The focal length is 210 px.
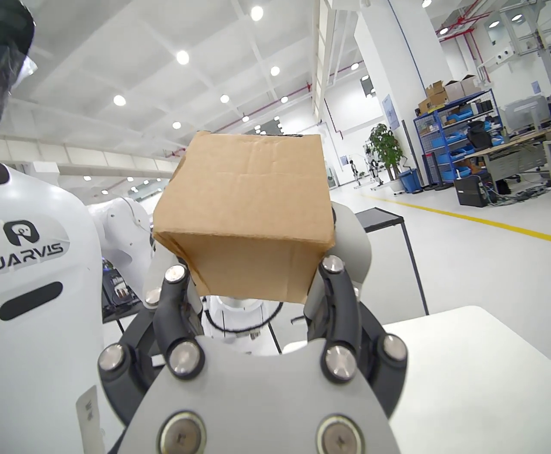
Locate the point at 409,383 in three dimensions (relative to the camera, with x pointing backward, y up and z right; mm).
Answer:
(-429, -350, 303)

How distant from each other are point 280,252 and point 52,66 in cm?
520.0

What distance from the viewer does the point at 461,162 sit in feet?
12.953

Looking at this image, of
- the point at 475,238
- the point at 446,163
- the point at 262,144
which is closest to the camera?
the point at 262,144

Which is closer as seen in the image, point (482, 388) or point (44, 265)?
point (44, 265)

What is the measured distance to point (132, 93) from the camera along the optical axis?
164.08 inches

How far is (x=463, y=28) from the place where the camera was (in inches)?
185.07

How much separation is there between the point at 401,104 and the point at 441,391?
213.93 inches

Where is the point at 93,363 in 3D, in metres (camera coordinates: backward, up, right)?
(-0.279, -0.200, -0.251)

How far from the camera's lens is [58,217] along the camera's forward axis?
27.0 cm

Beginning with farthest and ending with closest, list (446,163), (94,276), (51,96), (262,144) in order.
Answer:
(446,163)
(51,96)
(94,276)
(262,144)

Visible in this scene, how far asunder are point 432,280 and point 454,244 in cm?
76.0

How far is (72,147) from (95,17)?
9.025 ft

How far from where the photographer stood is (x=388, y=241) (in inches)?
34.59

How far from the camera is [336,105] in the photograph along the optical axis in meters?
6.595

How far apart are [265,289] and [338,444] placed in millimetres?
78

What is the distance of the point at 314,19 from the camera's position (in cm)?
460.1

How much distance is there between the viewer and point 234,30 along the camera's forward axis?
160.83 inches

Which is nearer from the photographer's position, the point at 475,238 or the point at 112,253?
the point at 112,253

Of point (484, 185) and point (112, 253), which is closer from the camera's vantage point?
point (112, 253)

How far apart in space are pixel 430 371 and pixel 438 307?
1388 mm

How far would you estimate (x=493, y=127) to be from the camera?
342.3cm

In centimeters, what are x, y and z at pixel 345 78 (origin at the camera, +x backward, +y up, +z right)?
(-645.4, 463.9, 240.7)
